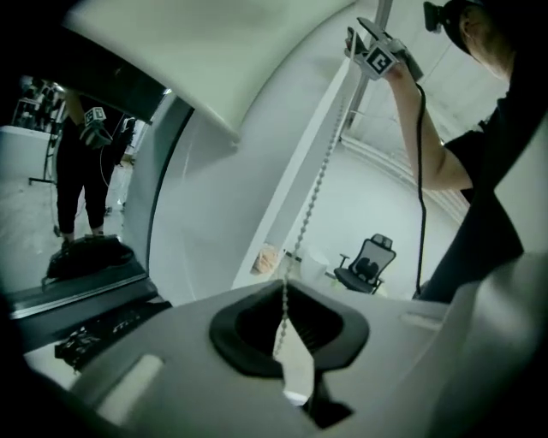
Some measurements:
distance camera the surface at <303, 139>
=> 22.1 cm.
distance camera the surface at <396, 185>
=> 211.9 cm.
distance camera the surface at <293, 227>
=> 103.7 cm.
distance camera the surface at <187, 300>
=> 28.3 cm.
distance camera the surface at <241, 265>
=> 24.4 cm.
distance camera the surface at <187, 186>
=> 26.6 cm.
